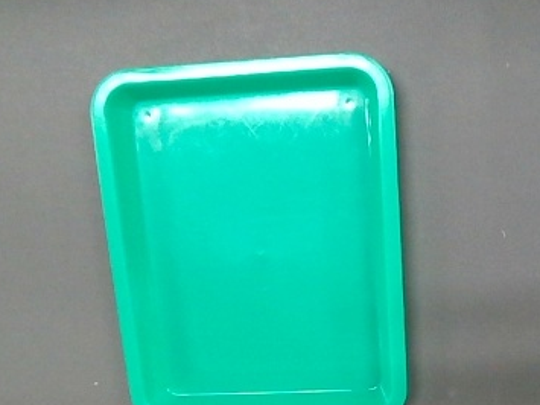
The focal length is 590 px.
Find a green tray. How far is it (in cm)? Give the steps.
Pixel: (248, 174)
Endpoints: (110, 255), (399, 236)
Apparent size = √((399 − 110)² + (255 − 236)²) = 290 px
Real size ≈ 26.4 cm
Depth = focal length × real size ÷ apparent size = 590 × 26.4 ÷ 290 = 53.7 cm
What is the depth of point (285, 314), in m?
0.565
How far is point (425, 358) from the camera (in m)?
0.566
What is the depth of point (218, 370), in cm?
58.2
